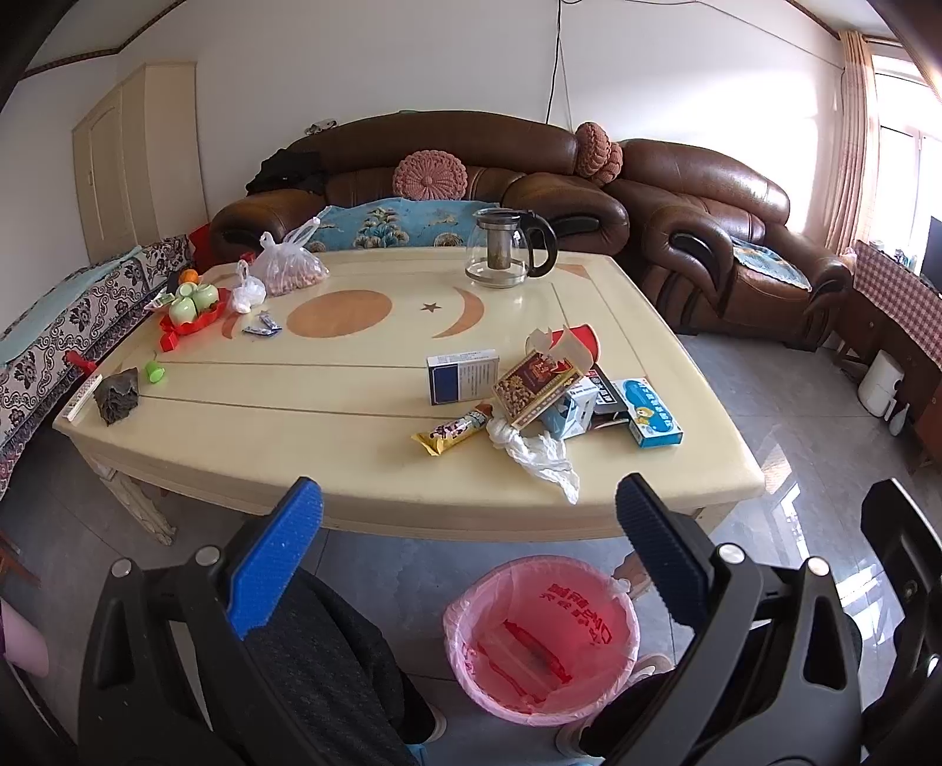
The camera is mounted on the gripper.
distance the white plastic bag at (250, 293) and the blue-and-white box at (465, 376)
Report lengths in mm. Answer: 544 millimeters or so.
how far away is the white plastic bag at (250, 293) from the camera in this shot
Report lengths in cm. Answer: Approximately 65.2 centimeters.
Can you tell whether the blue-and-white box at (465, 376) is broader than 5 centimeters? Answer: yes
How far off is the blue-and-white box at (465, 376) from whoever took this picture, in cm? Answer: Somewhere near 42.9 centimeters.
